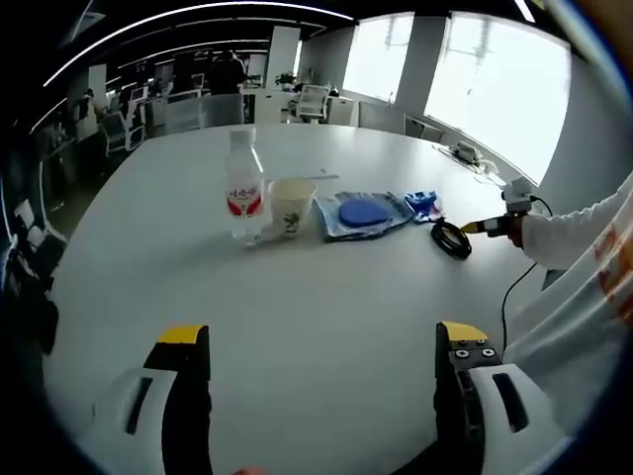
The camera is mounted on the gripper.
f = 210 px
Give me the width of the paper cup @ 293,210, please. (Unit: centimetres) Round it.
6 cm
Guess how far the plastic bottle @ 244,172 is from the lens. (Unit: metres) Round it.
0.23 m
